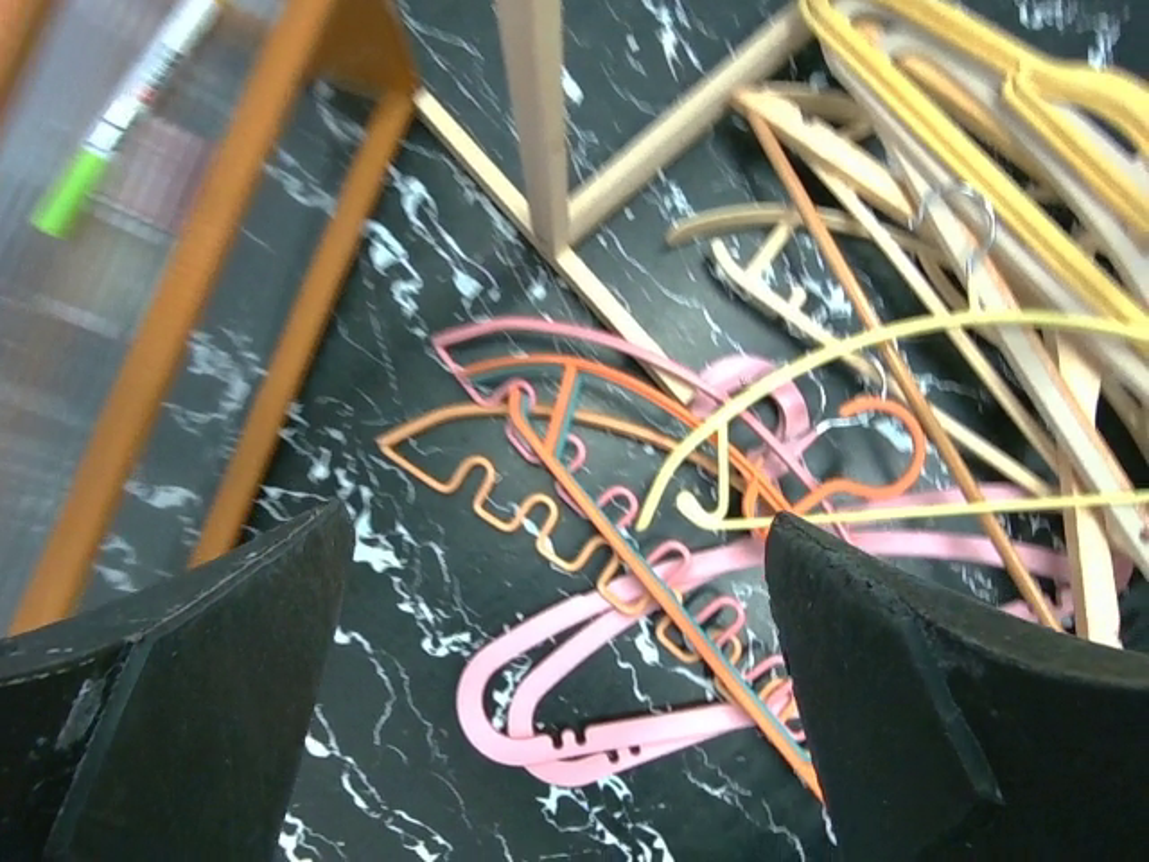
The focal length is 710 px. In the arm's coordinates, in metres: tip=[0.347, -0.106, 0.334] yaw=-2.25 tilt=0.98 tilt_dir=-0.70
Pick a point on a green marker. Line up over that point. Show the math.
Green marker: at (54, 216)
Going straight down, the gripper lands at: (548, 518)
Error right in the picture ≈ -0.227 m
Error up in the picture ≈ 0.137 m
Picture right, in the arm's axes = (cos(yaw), sin(yaw)) = (cos(-2.25), sin(-2.25)) = (-0.628, -0.778)
Picture up, in the arm's axes = (-sin(yaw), cos(yaw)) = (0.778, -0.628)
Move = error right · picture right + error up · picture up = -0.227 · (-0.628, -0.778) + 0.137 · (0.778, -0.628) = (0.249, 0.091) m
New position = tip + move = (0.347, -0.106) + (0.249, 0.091) = (0.596, -0.015) m
Distance to move = √(0.249² + 0.091²) = 0.265 m
Lined up before moving (within 0.02 m)? 0.265 ≥ 0.02, so no
